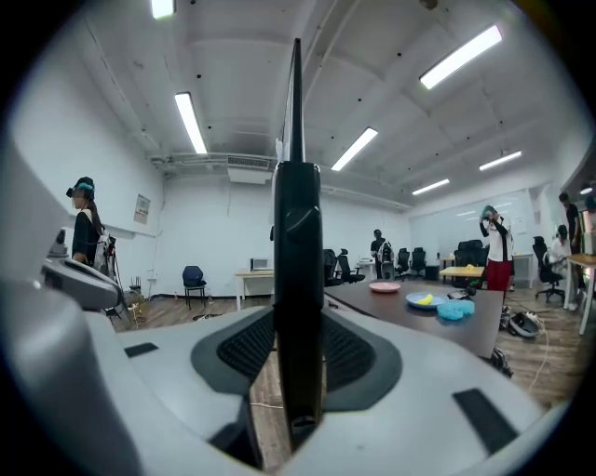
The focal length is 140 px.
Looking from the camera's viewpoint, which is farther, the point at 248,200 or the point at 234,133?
the point at 248,200

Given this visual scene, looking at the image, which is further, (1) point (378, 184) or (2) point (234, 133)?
(1) point (378, 184)

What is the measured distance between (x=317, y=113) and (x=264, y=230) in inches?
110.64

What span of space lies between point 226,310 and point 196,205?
8.323 ft

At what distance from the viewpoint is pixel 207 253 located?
2.968 meters

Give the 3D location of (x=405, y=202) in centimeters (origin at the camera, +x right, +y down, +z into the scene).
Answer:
(445.0, -153.4, 500.8)

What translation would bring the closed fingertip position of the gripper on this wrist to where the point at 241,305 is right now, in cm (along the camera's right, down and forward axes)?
(-122.2, 136.5, 257.7)

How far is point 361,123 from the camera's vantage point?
2.285 meters

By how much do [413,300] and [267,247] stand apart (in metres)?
3.155

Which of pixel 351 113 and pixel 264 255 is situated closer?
pixel 351 113

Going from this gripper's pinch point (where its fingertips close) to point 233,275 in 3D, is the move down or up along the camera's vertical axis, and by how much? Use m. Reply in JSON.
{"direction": "down", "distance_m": 0.838}

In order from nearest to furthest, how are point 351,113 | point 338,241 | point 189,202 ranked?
point 351,113 → point 189,202 → point 338,241

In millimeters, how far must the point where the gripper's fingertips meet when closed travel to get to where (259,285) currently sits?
3531

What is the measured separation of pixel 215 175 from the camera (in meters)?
3.130

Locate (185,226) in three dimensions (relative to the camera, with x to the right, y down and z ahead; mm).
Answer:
(-2754, -294, 2845)

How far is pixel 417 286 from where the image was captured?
1.014m

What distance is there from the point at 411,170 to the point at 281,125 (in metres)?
4.410

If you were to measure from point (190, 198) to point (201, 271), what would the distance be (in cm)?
181.9

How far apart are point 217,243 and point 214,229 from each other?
0.346 meters

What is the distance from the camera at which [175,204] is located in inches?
109.77

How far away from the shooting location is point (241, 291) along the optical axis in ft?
10.092

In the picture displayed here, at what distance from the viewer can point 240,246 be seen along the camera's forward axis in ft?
10.643

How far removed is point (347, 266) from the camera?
376.1 centimetres

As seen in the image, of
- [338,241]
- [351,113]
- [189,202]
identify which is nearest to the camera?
[351,113]

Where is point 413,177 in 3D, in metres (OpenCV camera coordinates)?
(4.149, -2.241, 4.041)

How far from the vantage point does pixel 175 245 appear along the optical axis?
2.721 metres

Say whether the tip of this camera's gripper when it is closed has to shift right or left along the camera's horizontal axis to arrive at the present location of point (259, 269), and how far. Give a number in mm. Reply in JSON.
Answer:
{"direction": "left", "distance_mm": 817}
